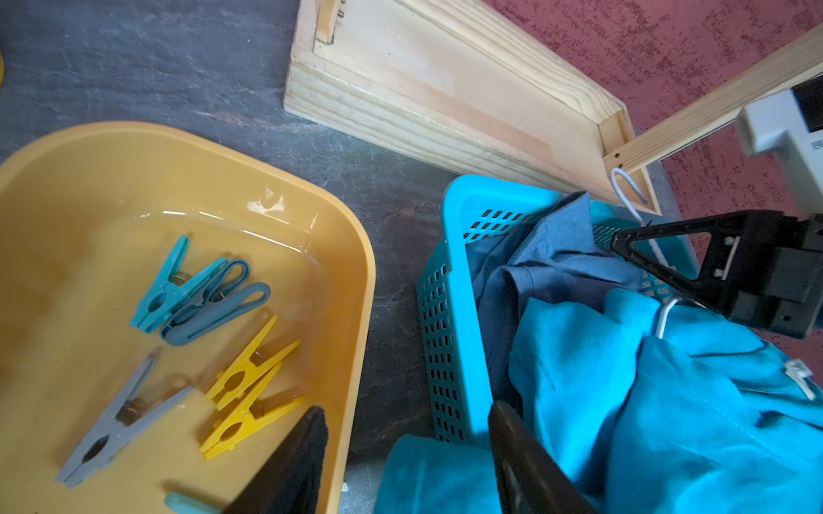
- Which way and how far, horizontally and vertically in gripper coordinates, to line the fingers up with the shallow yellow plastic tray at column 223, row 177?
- Left by 107 millimeters, then up by 50 millimeters.
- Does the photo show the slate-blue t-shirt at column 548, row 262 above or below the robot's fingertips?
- Above.
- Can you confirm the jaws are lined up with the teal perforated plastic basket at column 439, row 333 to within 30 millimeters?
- No.
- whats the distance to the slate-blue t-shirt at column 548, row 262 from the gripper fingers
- ~174 millimeters.
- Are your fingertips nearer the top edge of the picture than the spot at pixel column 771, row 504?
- Yes.
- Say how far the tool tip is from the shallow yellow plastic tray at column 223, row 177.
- ~159 millimeters.
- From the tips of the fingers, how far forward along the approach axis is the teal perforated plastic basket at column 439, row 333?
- ~98 millimeters.
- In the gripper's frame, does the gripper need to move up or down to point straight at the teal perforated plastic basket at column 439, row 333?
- Down.
